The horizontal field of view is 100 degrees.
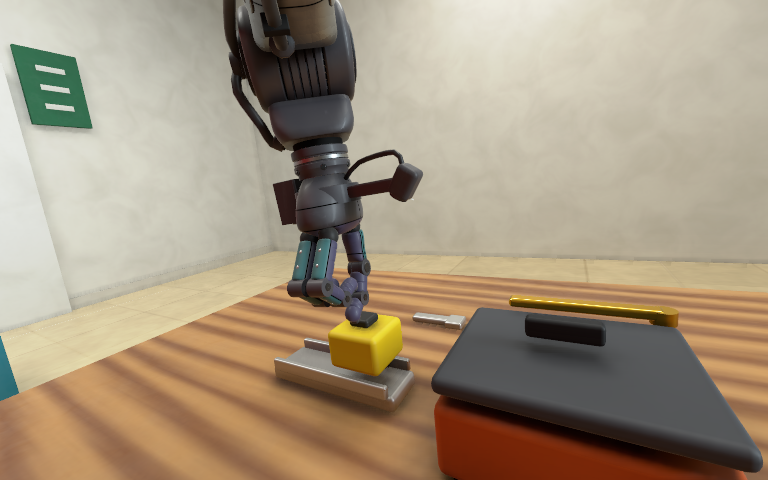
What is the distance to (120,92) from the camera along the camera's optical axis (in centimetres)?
369.5

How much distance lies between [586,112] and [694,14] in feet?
3.123

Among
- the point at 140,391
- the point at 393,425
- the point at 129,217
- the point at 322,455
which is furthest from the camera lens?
the point at 129,217

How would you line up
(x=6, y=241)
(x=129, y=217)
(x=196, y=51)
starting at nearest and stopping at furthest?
(x=6, y=241), (x=129, y=217), (x=196, y=51)

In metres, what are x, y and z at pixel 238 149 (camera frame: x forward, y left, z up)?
(5.011, 2.268, 1.411)

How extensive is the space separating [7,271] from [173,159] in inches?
77.52

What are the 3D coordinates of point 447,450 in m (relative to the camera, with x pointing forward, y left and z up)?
(0.196, -0.039, -0.129)

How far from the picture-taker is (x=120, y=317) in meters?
2.948

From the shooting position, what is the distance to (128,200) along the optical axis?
3763mm

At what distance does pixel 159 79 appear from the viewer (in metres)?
4.046

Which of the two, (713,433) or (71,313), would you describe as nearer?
(713,433)

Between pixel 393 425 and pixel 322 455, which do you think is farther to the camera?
pixel 393 425

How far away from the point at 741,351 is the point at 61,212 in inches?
184.63

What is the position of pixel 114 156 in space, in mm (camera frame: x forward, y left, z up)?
(3647, 3057, 947)

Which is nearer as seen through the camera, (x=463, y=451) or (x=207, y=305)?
(x=463, y=451)

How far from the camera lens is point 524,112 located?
3.302 m

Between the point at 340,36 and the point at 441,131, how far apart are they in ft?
12.537

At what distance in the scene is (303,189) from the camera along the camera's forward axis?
201 millimetres

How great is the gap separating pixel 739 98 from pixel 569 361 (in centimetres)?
378.2

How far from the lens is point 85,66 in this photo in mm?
3428

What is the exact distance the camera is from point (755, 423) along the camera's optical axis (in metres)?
0.220

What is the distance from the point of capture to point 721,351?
0.302 metres

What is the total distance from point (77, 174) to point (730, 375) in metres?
4.751
